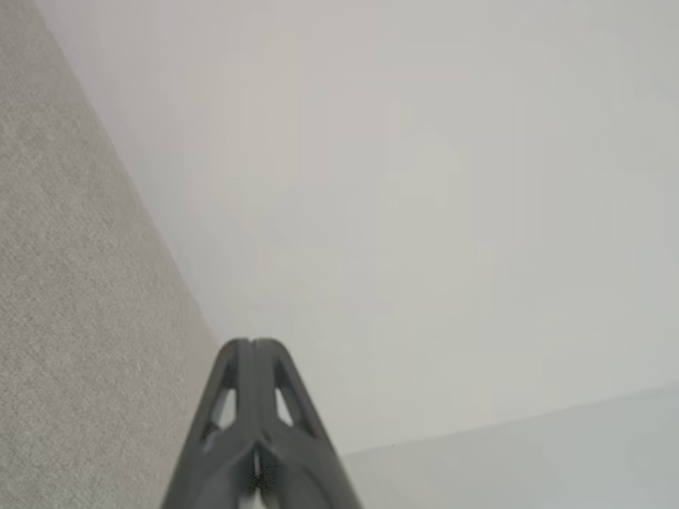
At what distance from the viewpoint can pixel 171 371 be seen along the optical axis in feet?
1.085

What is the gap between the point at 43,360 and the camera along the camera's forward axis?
0.217m

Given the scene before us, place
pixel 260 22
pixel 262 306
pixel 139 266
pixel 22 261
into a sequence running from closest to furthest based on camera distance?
pixel 22 261
pixel 139 266
pixel 260 22
pixel 262 306

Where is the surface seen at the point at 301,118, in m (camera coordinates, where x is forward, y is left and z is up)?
(0.553, 0.038, 0.137)

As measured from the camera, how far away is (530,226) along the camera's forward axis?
0.630 m

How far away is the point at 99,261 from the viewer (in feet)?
0.939

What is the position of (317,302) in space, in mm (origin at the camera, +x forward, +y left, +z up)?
(684, 28, -61)

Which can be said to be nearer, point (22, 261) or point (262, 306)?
point (22, 261)

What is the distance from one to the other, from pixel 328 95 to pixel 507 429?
561mm

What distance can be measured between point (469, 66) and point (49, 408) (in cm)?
46.7

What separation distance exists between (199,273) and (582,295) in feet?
1.496

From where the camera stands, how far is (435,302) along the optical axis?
692 mm

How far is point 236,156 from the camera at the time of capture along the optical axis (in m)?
0.569

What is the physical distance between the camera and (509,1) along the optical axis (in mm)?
502

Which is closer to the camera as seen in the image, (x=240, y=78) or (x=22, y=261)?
(x=22, y=261)

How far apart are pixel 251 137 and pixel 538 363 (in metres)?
0.477

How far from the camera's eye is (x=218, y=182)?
0.585 metres

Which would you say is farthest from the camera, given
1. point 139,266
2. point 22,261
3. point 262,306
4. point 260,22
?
point 262,306

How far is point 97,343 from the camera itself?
259 mm

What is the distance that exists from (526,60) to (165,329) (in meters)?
0.408

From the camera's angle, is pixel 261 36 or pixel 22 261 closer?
pixel 22 261

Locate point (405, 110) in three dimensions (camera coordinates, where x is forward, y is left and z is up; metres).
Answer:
(0.553, -0.063, 0.141)

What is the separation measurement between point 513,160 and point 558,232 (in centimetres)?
10.7
